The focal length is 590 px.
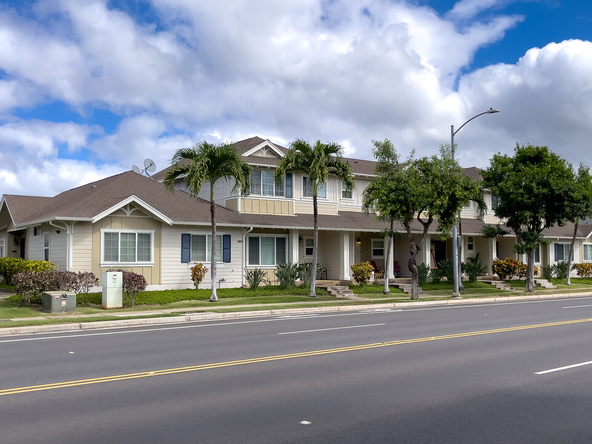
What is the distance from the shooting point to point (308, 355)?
1124cm

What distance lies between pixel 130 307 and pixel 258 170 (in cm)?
1067

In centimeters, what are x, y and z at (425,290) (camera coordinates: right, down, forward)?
(718, 377, 3252)

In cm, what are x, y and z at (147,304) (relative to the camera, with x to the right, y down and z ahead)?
(-582, 324, 2320)

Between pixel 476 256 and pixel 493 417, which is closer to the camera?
pixel 493 417

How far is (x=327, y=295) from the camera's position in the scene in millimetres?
28179

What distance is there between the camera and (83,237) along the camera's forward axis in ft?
80.3

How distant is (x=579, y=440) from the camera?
605 centimetres

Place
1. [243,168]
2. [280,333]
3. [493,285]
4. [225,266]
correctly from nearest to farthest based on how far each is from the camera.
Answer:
[280,333], [243,168], [225,266], [493,285]

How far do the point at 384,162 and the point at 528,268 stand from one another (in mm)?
12345

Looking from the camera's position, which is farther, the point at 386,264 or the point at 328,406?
the point at 386,264

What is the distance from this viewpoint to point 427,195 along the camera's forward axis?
2595 cm

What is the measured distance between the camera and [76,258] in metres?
24.3

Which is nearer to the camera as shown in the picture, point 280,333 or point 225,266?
point 280,333

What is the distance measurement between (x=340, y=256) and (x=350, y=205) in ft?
13.9

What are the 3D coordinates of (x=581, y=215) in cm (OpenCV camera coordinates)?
(1589, -36, 3250)

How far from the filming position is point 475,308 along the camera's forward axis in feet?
75.9

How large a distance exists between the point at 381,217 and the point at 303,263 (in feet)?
16.8

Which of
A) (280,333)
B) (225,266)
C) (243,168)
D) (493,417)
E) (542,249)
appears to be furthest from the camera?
(542,249)

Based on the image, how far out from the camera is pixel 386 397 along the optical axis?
780 cm

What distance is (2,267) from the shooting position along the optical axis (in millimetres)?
29468

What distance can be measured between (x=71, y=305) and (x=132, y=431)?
50.9 ft

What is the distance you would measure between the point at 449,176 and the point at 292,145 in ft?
23.7
